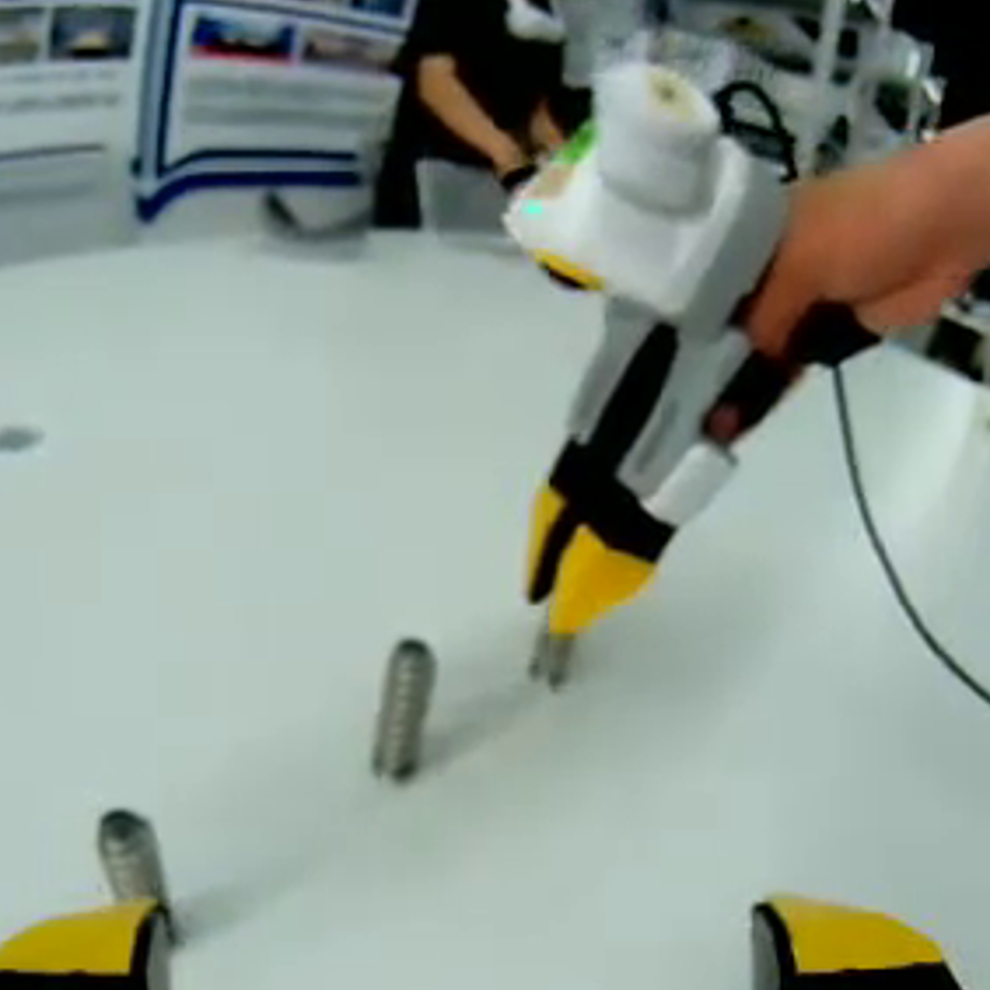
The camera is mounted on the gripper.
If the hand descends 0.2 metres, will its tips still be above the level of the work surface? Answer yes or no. No
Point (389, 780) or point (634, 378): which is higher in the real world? Of point (389, 780) and point (634, 378), point (634, 378) is higher.
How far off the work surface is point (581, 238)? Point (581, 238) is 0.182 metres above the work surface.
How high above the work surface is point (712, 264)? Relative to the work surface, the height of point (712, 264) is 0.184 metres.
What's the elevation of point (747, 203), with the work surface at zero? Relative to the work surface, the height of point (747, 203) is 0.206 metres.
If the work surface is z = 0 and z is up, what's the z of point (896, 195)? Point (896, 195) is 0.226 metres above the work surface.
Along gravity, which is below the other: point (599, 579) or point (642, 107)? The one that's lower is point (599, 579).
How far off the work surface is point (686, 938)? Point (686, 938) is 0.000 metres above the work surface.
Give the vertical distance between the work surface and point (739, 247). Point (739, 247) is 0.191 metres above the work surface.
